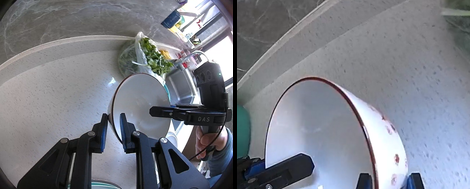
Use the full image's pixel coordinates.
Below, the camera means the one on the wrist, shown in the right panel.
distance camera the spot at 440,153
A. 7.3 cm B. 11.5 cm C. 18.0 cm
C
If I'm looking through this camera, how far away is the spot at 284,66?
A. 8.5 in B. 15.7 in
B
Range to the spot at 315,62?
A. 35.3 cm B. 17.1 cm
A
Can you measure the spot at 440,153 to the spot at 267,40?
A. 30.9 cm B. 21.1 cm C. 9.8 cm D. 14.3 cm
A
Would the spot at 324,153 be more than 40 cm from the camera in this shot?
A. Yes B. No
B
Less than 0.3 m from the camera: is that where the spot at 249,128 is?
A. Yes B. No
B
